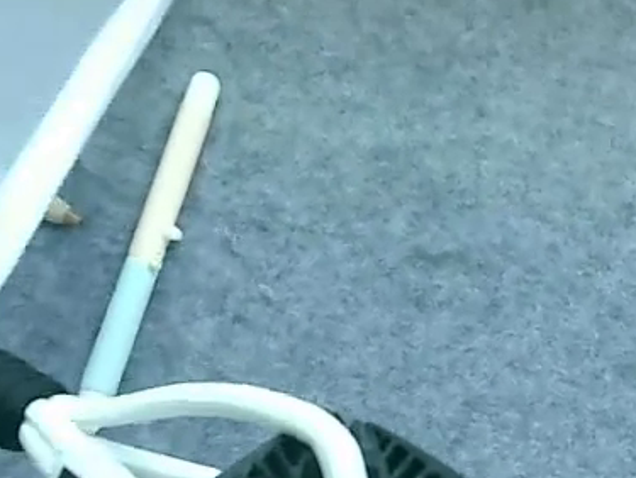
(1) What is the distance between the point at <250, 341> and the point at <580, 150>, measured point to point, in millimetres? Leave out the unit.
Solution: 157
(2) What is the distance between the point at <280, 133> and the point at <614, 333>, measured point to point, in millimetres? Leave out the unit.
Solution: 154
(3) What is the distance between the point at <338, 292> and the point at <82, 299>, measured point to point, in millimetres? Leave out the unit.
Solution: 92
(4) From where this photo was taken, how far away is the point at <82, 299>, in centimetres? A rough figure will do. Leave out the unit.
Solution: 28
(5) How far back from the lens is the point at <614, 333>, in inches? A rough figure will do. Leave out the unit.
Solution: 11
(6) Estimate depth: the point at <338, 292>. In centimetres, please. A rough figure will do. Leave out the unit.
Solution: 29
